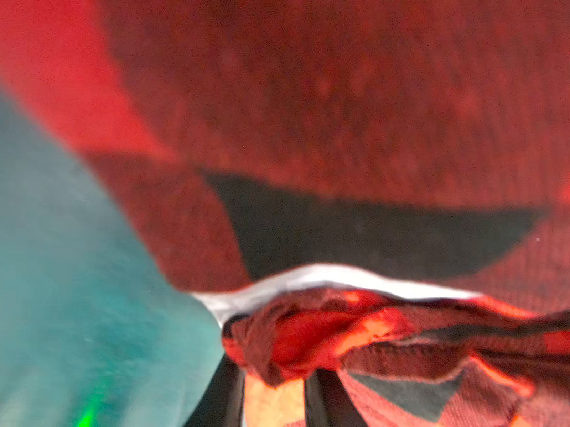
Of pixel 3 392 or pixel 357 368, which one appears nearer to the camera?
pixel 357 368

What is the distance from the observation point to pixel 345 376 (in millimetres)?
95

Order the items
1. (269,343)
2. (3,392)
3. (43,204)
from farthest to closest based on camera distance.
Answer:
(3,392) → (269,343) → (43,204)

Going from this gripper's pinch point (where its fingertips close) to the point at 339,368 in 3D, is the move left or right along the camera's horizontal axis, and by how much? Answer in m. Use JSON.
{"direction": "right", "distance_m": 0.024}

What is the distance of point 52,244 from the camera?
6.5 cm

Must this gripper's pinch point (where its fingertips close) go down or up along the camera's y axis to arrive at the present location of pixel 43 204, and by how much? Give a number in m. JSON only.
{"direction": "up", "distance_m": 0.051}

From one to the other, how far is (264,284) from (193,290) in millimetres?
24

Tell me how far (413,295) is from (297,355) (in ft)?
0.143

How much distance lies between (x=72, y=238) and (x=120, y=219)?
1.6cm

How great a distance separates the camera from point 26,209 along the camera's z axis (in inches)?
2.29

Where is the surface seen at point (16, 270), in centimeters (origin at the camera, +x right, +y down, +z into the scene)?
(-8.2, 1.6, 7.0)

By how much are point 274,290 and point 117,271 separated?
0.050 meters

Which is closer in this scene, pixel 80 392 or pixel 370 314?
pixel 370 314

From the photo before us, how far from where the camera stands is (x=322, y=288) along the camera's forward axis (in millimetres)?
83

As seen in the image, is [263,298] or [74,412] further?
[74,412]

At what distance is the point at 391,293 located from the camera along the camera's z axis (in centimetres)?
8.4

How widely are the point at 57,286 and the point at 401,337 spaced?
117 millimetres

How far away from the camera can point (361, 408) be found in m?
0.109

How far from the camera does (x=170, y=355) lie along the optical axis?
0.338 feet

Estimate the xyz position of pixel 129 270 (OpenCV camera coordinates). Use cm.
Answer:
(-4.8, 1.6, 7.2)

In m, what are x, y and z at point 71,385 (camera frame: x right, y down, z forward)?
(-0.104, 0.078, 0.113)

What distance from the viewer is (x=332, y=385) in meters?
0.069

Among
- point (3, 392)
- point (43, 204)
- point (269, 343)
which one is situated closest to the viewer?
point (43, 204)

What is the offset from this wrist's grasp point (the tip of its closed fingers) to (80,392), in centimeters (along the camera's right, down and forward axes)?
(-9.9, 3.6, 2.3)

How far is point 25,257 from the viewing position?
0.067 meters

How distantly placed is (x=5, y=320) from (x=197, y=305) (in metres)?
0.070

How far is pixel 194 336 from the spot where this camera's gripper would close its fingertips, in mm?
32
